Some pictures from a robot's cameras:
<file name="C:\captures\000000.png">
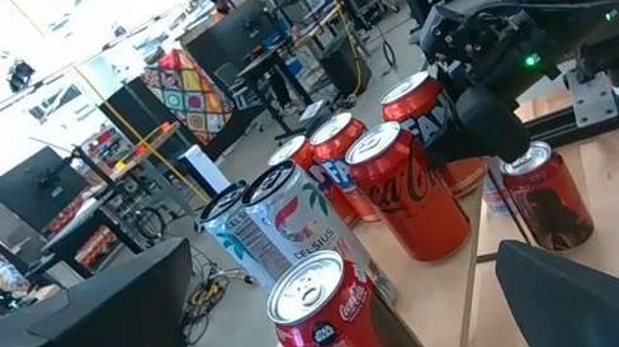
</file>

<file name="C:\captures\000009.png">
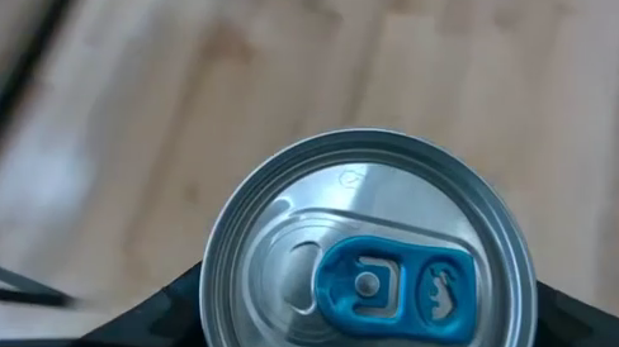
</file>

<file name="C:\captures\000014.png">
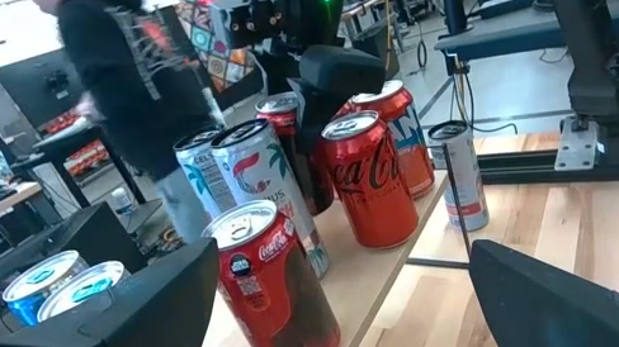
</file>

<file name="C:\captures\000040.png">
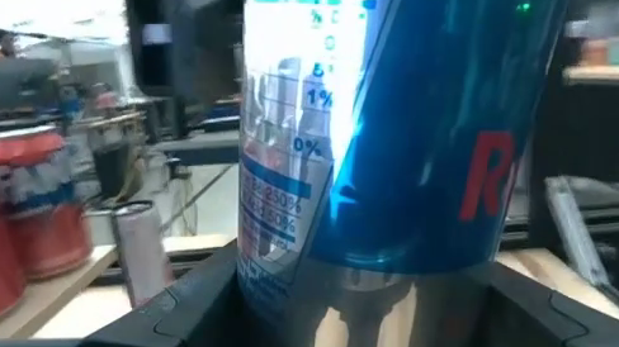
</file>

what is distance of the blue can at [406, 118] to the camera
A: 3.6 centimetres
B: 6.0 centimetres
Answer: B
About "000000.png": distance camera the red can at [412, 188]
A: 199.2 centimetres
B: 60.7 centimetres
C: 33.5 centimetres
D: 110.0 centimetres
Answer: C
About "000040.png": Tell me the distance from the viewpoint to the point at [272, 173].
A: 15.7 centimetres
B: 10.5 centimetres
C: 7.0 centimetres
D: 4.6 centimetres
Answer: C
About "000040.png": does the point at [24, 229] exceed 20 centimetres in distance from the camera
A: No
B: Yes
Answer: B
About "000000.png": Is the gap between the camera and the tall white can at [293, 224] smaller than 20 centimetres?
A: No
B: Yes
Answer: A
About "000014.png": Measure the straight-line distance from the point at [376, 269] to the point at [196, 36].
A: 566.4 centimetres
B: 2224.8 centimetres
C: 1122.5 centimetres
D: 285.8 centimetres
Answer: A
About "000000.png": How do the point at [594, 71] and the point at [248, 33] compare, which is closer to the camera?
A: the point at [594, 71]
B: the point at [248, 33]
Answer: A
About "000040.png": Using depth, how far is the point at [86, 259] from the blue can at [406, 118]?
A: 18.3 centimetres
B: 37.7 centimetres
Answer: B
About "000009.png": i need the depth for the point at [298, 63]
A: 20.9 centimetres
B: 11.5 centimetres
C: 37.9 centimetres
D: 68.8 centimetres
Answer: C
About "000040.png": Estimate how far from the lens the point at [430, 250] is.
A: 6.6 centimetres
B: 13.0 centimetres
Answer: A
